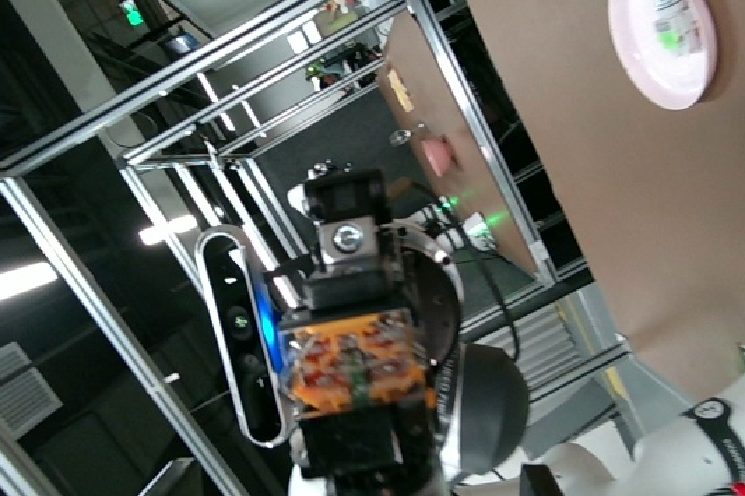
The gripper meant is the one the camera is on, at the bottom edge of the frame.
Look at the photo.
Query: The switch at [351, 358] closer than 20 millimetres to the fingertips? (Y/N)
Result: N
